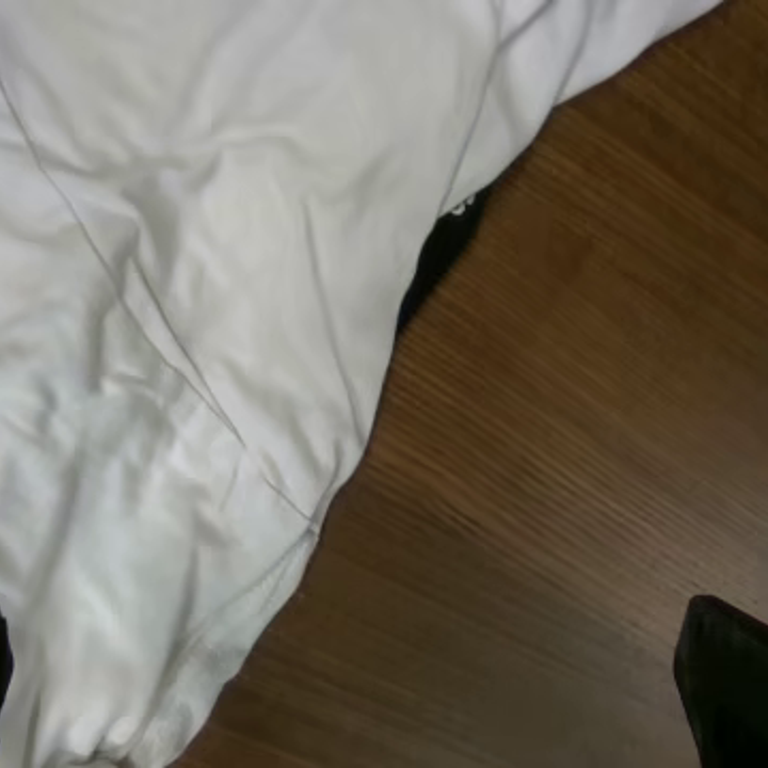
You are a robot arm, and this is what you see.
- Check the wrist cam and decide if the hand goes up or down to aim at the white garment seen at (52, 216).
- up
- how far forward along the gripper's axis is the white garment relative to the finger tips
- 9.5 cm
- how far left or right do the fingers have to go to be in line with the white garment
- left: 7.0 cm
